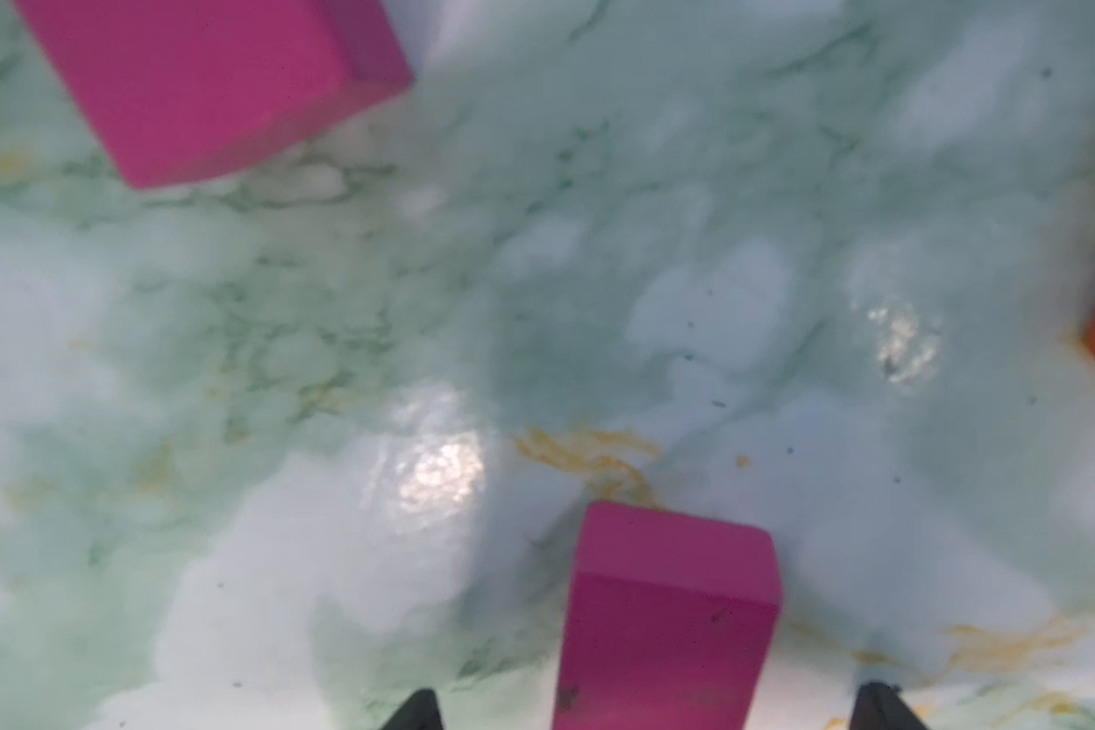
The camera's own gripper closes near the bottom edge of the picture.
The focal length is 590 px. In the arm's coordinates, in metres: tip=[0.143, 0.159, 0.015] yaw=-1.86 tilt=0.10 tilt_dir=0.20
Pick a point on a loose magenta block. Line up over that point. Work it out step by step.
Loose magenta block: pixel (657, 602)
Where the gripper would land: (634, 722)
Error right in the image ≈ 0.003 m
Error up in the image ≈ 0.028 m
Image right, in the arm's axes = (cos(yaw), sin(yaw)) = (cos(-1.86), sin(-1.86)) = (-0.285, -0.958)
Image up, in the arm's axes = (-sin(yaw), cos(yaw)) = (0.958, -0.285)
Move = error right · image right + error up · image up = 0.003 · (-0.285, -0.958) + 0.028 · (0.958, -0.285) = (0.026, -0.011) m
New position = tip + move = (0.143, 0.159) + (0.026, -0.011) = (0.169, 0.148) m
Distance to move = √(0.026² + (-0.011)²) = 0.028 m
Lined up to begin with (within 0.02 m)? 0.028 ≥ 0.02, so no
